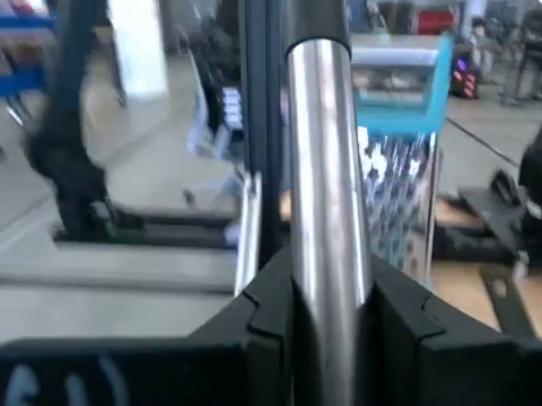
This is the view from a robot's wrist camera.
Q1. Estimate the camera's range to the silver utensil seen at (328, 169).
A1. Approximately 0.084 m.

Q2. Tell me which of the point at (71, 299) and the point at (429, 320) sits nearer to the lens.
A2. The point at (429, 320).

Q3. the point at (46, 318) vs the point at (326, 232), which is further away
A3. The point at (46, 318).

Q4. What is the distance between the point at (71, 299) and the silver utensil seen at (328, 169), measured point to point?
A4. Approximately 1.899 m.

